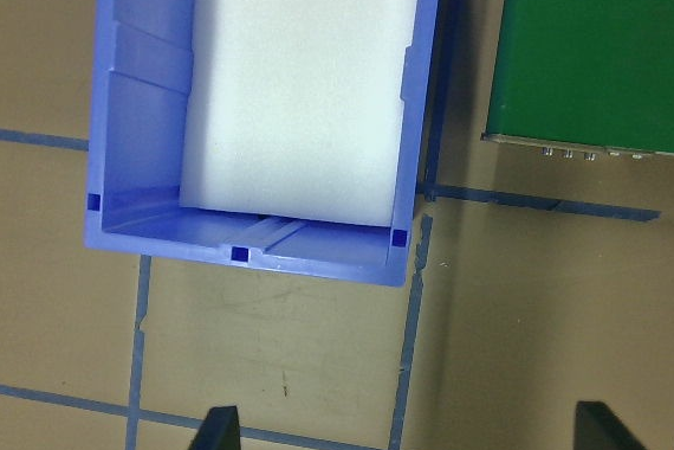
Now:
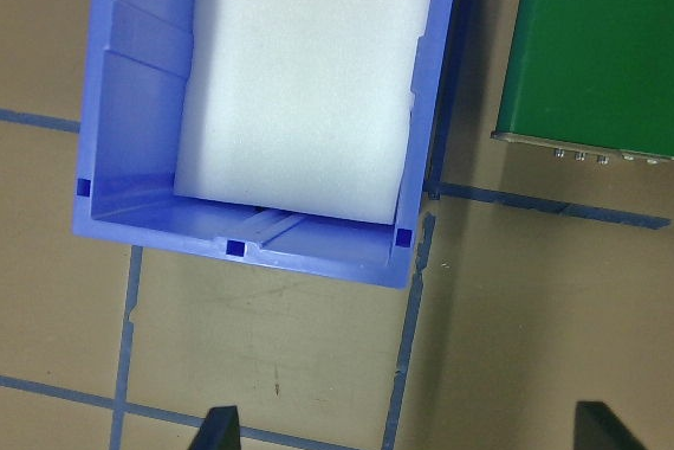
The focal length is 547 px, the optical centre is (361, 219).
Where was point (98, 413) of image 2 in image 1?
[113, 421]
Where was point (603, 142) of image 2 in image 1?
[589, 140]
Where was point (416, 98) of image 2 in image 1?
[406, 105]
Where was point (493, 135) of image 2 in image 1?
[483, 137]
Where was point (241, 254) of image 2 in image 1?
[245, 259]
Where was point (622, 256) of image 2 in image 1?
[614, 249]
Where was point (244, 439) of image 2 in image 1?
[251, 440]
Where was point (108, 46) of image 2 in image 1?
[112, 68]
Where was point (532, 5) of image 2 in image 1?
[515, 12]
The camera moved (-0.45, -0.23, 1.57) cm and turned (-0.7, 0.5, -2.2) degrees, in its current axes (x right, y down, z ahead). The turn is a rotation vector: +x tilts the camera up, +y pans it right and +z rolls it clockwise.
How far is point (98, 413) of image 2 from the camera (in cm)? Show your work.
Match in image 1: (113, 421)
Lens distortion: small
Without the rotation = (113, 421) rotated by (0.7, -0.5, 2.2) degrees = (101, 405)
Shift in y = 405 - 413 = -8 px, too small to triangulate
Depth ≈ 49.9 cm
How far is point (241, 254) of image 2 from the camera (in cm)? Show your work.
Match in image 1: (245, 259)
Lens distortion: small
Without the rotation = (245, 259) rotated by (0.7, -0.5, 2.2) degrees = (239, 248)
Shift in y = 248 - 254 = -6 px, too small to triangulate
Depth ≈ 31.9 cm
